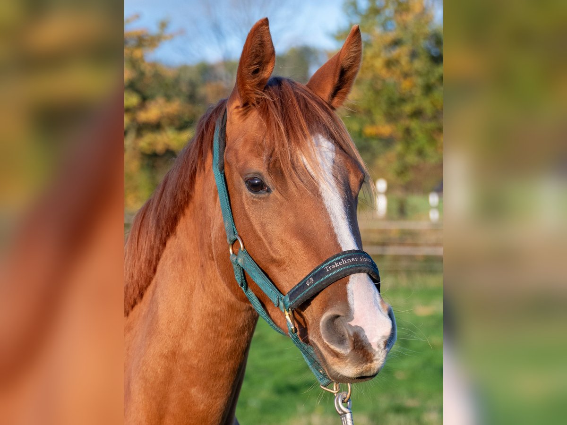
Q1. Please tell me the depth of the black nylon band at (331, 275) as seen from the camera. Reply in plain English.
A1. About 146 cm.

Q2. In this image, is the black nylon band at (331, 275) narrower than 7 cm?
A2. yes

